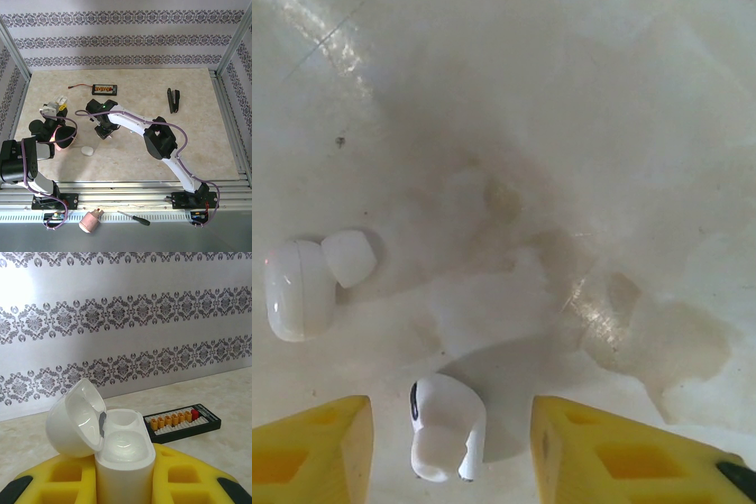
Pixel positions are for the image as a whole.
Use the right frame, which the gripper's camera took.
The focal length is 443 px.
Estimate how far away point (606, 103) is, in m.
0.090
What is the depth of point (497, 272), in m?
0.101
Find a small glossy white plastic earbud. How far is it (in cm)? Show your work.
Position in the image: (448, 427)
Endpoints: (446, 375), (450, 478)
Size in pixels = sqrt((450 - 446)^2 + (478 - 375)^2) = 103 px
True size: about 2.3 cm
Distance = focal length * true size / size in pixels = 443 * 2.3 / 103 = 9.9 cm
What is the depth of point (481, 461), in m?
0.117
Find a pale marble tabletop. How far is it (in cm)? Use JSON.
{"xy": [629, 145], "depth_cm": 9.3}
